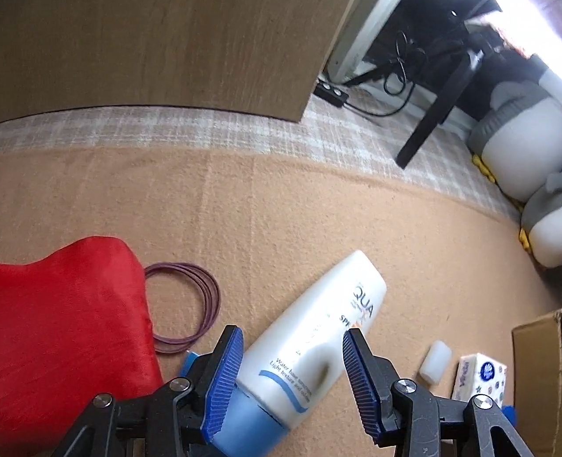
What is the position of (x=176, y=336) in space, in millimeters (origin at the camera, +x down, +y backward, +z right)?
(57, -132, -58)

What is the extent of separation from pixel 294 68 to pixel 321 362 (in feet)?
0.695

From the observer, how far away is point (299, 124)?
0.790 ft

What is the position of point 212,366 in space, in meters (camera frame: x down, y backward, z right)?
(0.046, -0.082, -0.024)

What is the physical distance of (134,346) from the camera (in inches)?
3.88

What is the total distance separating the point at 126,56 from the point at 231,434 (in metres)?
0.263

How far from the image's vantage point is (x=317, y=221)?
19.2cm

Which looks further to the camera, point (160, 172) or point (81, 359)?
point (160, 172)

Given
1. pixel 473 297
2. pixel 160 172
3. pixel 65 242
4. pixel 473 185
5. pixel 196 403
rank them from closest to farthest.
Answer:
1. pixel 196 403
2. pixel 65 242
3. pixel 160 172
4. pixel 473 297
5. pixel 473 185

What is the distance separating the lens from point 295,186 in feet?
0.658

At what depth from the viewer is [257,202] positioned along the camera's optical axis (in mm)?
185

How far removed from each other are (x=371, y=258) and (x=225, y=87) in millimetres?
182

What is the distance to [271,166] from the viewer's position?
202 millimetres

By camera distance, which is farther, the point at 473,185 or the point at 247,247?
the point at 473,185

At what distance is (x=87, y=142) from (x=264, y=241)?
0.169 meters

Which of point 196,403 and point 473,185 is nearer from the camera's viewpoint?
point 196,403

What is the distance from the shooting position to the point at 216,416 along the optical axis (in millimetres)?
68

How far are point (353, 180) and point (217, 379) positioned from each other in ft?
0.622

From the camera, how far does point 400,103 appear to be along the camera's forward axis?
33.2cm

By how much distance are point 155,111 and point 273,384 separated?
0.224m

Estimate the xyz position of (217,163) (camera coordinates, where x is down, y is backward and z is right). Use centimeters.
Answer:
(-4.8, -19.0, -4.6)

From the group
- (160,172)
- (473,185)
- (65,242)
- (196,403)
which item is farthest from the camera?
(473,185)

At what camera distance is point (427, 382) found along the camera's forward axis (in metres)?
0.156
